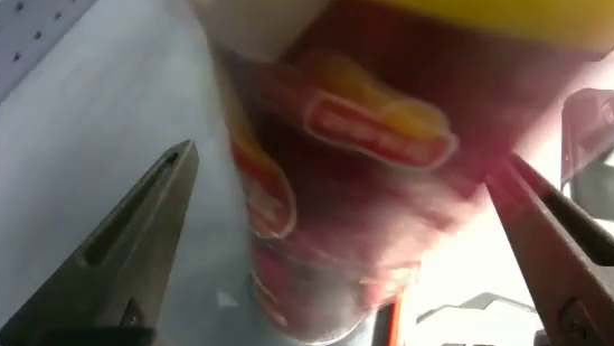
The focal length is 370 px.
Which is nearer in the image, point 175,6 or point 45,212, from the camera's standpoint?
point 45,212

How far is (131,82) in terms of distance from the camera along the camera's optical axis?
281 millimetres

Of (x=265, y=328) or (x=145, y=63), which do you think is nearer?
(x=265, y=328)

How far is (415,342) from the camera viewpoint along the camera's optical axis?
20.2 centimetres

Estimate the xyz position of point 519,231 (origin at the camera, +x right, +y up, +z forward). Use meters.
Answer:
(0.058, -0.016, 0.099)

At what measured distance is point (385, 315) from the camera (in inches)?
7.82

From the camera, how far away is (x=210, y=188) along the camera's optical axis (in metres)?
0.23

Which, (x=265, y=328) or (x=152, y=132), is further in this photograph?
(x=152, y=132)

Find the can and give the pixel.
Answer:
(348, 198)

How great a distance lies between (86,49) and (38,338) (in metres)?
0.30

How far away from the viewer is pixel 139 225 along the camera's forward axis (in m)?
0.09

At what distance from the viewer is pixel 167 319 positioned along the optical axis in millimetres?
194

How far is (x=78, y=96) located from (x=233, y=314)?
200mm

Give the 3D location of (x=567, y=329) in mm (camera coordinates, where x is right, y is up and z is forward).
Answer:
(59, -35, 81)

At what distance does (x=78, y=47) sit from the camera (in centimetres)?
30.1

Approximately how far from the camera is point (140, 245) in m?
0.08

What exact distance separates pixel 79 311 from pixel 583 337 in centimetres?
10.1

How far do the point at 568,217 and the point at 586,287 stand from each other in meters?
0.02
